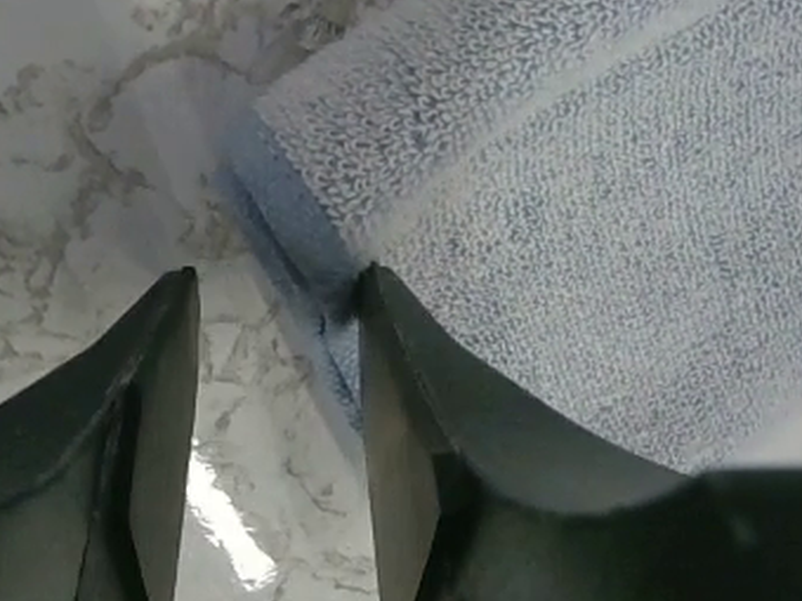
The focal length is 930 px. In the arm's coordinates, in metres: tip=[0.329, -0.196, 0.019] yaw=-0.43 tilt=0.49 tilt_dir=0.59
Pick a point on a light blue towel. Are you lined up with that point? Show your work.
Light blue towel: at (687, 149)
Going straight down, the gripper lands at: (274, 290)
Gap right in the image ≈ 0.070 m
Gap up in the image ≈ 0.018 m
Image right, in the arm's axes = (cos(yaw), sin(yaw)) = (cos(-0.43), sin(-0.43)) = (0.909, -0.417)
Image up, in the arm's axes = (-sin(yaw), cos(yaw)) = (0.417, 0.909)
Move = gap right × image right + gap up × image up = 0.070 × (0.909, -0.417) + 0.018 × (0.417, 0.909) = (0.071, -0.013) m
Target = tip + move = (0.329, -0.196) + (0.071, -0.013) = (0.400, -0.209) m
Distance to move = √(0.071² + (-0.013)²) = 0.072 m
Lined up (within 0.02 m)? 0.072 ≥ 0.02, so no
